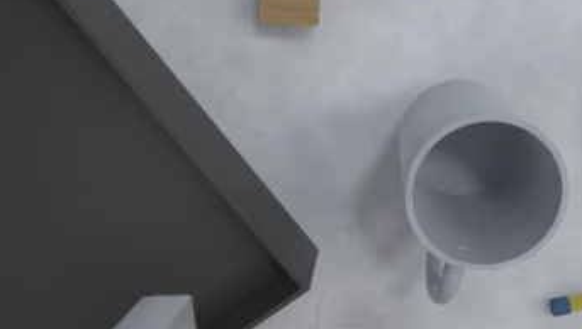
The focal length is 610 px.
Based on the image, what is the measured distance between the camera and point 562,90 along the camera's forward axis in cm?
32.4

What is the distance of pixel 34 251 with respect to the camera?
0.394 m

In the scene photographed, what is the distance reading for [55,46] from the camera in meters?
0.355

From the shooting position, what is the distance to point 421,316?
377 mm

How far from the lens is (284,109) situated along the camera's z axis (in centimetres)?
35.1

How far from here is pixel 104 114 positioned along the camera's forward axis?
36.3 centimetres

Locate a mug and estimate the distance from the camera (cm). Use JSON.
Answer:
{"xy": [477, 182], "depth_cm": 34.3}

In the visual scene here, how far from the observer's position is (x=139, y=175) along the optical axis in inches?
14.61

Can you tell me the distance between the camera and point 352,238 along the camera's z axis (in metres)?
0.368
